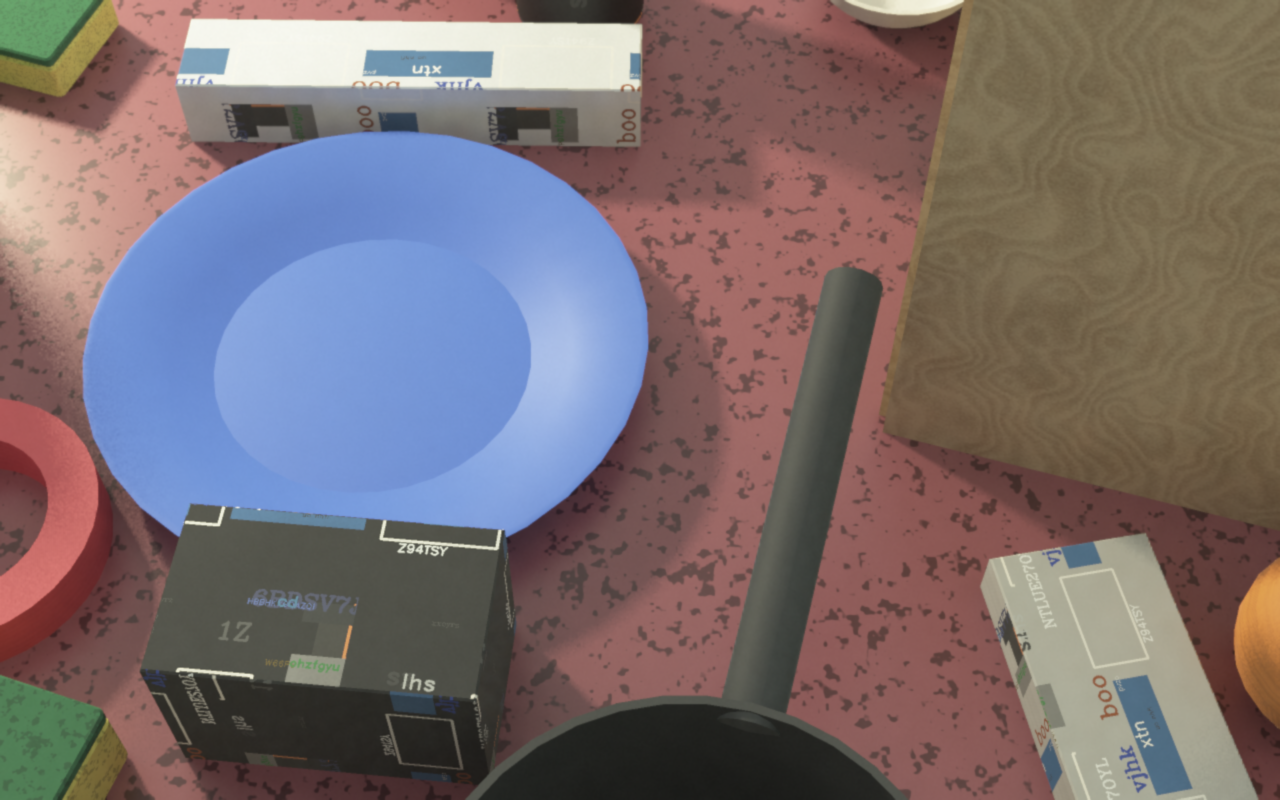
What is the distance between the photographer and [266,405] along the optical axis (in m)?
0.723

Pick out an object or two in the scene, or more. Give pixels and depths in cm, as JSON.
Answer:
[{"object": "plate", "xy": [368, 338], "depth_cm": 74.4}]

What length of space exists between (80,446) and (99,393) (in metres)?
0.029

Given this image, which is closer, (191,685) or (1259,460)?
(191,685)

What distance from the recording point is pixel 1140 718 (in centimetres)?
61.8

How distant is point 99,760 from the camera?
0.609 m

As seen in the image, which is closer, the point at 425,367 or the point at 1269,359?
the point at 1269,359

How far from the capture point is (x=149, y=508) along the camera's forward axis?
67.1 cm

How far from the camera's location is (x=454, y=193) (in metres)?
0.782

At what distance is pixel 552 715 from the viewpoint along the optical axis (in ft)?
2.111

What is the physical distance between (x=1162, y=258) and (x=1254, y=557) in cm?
16.3

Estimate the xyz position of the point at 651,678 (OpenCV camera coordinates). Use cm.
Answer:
(0.4, 10.8, 65.3)

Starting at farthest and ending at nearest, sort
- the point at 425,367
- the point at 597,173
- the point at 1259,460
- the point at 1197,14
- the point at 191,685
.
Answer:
the point at 597,173 → the point at 425,367 → the point at 1259,460 → the point at 191,685 → the point at 1197,14

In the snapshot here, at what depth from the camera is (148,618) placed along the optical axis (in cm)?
66.7

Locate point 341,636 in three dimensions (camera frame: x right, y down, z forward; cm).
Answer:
(-10.3, 8.2, 58.1)

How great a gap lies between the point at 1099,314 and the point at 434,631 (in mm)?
269

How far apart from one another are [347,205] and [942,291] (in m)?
0.294

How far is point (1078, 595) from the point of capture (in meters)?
0.648
